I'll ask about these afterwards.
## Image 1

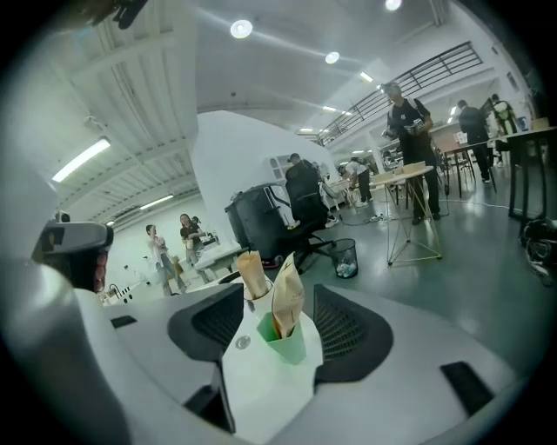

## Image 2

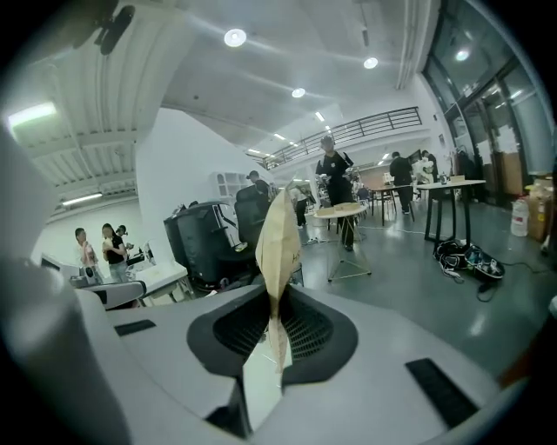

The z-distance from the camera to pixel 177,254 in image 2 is 1.61 meters.
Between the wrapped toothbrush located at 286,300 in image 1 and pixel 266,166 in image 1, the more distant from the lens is pixel 266,166 in image 1.
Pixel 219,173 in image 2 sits 2.90 meters from the camera.
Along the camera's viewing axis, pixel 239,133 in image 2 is 6.70 meters out.
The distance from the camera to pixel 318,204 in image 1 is 1.30 meters.
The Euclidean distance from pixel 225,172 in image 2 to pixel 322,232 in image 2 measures 2.76 meters.
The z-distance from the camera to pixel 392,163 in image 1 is 3.77 meters.
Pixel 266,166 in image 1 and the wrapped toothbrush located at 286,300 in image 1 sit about 3.22 meters from each other.
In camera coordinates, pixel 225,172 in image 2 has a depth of 3.04 meters.
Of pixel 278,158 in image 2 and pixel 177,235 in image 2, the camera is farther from pixel 278,158 in image 2.
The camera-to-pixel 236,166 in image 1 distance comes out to 2.71 meters.
